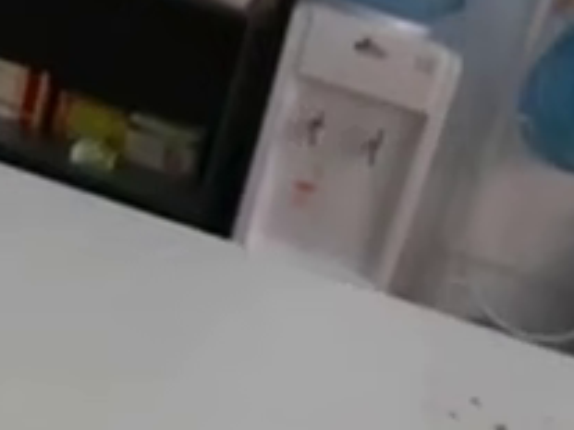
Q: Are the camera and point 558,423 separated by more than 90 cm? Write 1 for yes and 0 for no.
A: 0
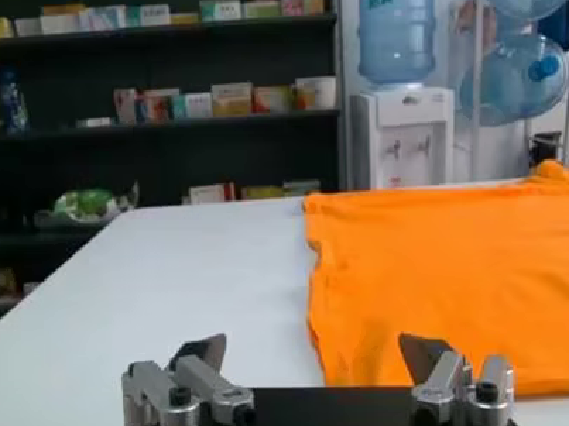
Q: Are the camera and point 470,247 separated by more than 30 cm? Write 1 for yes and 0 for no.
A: 1
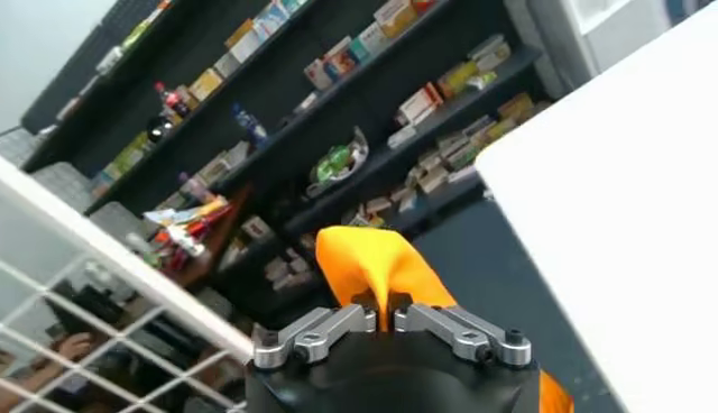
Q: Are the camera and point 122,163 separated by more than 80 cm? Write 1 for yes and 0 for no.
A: 1
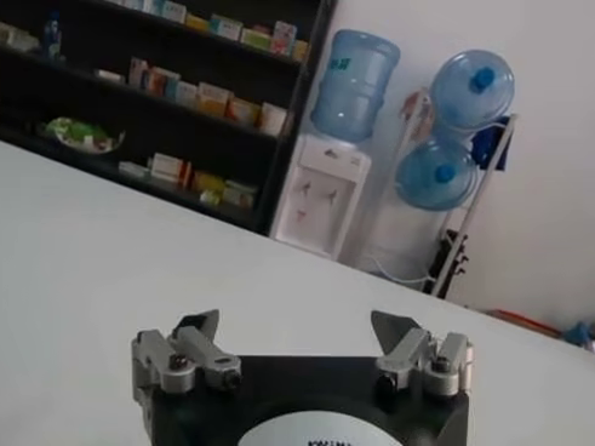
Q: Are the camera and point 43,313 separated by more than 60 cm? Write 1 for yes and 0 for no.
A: 0
